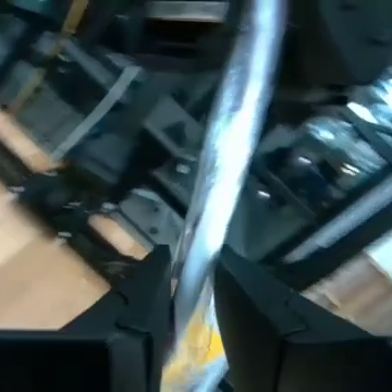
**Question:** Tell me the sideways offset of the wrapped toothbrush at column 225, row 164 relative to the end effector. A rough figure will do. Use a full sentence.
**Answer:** Compared with the fingertips, the wrapped toothbrush at column 225, row 164 sits off to the side by 1 centimeter right.

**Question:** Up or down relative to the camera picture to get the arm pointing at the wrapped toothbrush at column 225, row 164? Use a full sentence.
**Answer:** For the fingers to point right at the wrapped toothbrush at column 225, row 164, the wrist-cam view says move up.

